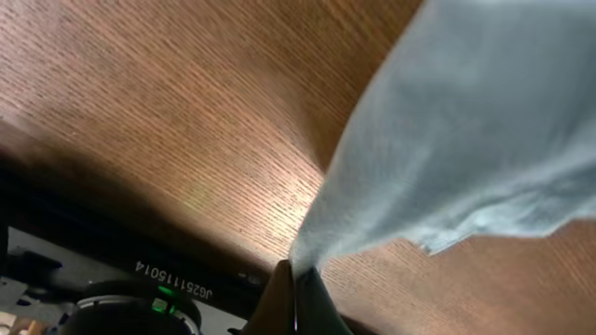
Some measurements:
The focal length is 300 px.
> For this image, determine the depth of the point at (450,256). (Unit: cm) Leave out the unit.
20.0
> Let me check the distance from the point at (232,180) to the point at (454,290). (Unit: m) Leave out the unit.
0.189
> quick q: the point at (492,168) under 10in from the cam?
Yes
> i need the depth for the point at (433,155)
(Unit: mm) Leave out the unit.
147
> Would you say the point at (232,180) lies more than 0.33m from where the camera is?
No
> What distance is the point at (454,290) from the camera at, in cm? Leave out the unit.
22.5
